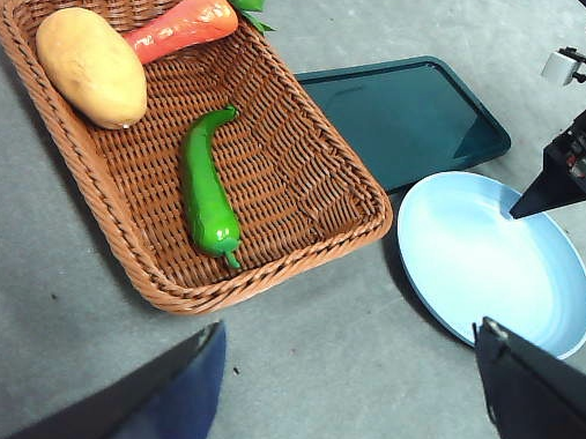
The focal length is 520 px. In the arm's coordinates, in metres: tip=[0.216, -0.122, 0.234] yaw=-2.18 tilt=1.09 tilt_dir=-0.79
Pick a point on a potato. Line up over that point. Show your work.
Potato: pixel (91, 66)
Going straight down, the gripper lands: below the picture
Error right in the picture: about -0.140 m
Error up in the picture: about 0.253 m
Picture right, in the arm's axes = (cos(yaw), sin(yaw)) = (cos(-2.18), sin(-2.18)) = (-0.572, -0.820)
Picture up, in the arm's axes = (-sin(yaw), cos(yaw)) = (0.820, -0.572)
Move = error right * picture right + error up * picture up = -0.140 * (-0.572, -0.820) + 0.253 * (0.820, -0.572) = (0.288, -0.030) m
Goal = tip + move = (0.216, -0.122) + (0.288, -0.030) = (0.504, -0.152) m
Length of the move = sqrt(0.288^2 + (-0.030)^2) = 0.290 m
Lined up before the move (within 0.02 m)? 0.290 >= 0.02, so no
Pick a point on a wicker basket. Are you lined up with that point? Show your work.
Wicker basket: pixel (323, 224)
Going straight down, the gripper lands: below the picture
Error right in the picture: about 0.043 m
Error up in the picture: about 0.209 m
Picture right, in the arm's axes = (cos(yaw), sin(yaw)) = (cos(-2.18), sin(-2.18)) = (-0.572, -0.820)
Picture up, in the arm's axes = (-sin(yaw), cos(yaw)) = (0.820, -0.572)
Move = error right * picture right + error up * picture up = 0.043 * (-0.572, -0.820) + 0.209 * (0.820, -0.572) = (0.147, -0.155) m
Goal = tip + move = (0.216, -0.122) + (0.147, -0.155) = (0.363, -0.277) m
Length of the move = sqrt(0.147^2 + (-0.155)^2) = 0.214 m
Lined up (within 0.02 m)? 0.214 >= 0.02, so no
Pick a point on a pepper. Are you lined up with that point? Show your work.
Pepper: pixel (207, 190)
Going straight down, the gripper lands: below the picture
Error right in the picture: about -0.049 m
Error up in the picture: about 0.195 m
Picture right, in the arm's axes = (cos(yaw), sin(yaw)) = (cos(-2.18), sin(-2.18)) = (-0.572, -0.820)
Picture up, in the arm's axes = (-sin(yaw), cos(yaw)) = (0.820, -0.572)
Move = error right * picture right + error up * picture up = -0.049 * (-0.572, -0.820) + 0.195 * (0.820, -0.572) = (0.188, -0.071) m
Goal = tip + move = (0.216, -0.122) + (0.188, -0.071) = (0.404, -0.193) m
Length of the move = sqrt(0.188^2 + (-0.071)^2) = 0.201 m
Lined up (within 0.02 m)? 0.201 >= 0.02, so no
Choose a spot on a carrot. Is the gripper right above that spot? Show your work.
Carrot: pixel (180, 24)
Going straight down, the gripper lands: below the picture
Error right in the picture: about -0.099 m
Error up in the picture: about 0.346 m
Picture right, in the arm's axes = (cos(yaw), sin(yaw)) = (cos(-2.18), sin(-2.18)) = (-0.572, -0.820)
Picture up, in the arm's axes = (-sin(yaw), cos(yaw)) = (0.820, -0.572)
Move = error right * picture right + error up * picture up = -0.099 * (-0.572, -0.820) + 0.346 * (0.820, -0.572) = (0.340, -0.117) m
Goal = tip + move = (0.216, -0.122) + (0.340, -0.117) = (0.556, -0.239) m
Length of the move = sqrt(0.340^2 + (-0.117)^2) = 0.360 m
Lined up (within 0.02 m)? 0.360 >= 0.02, so no
